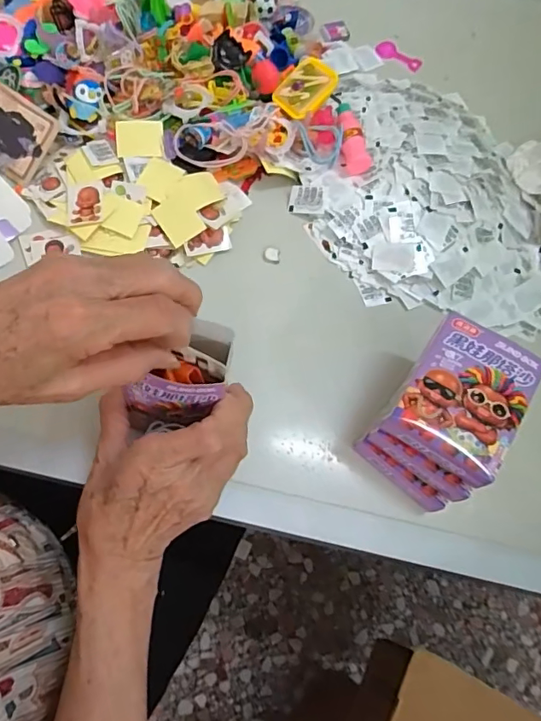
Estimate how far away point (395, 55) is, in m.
0.497
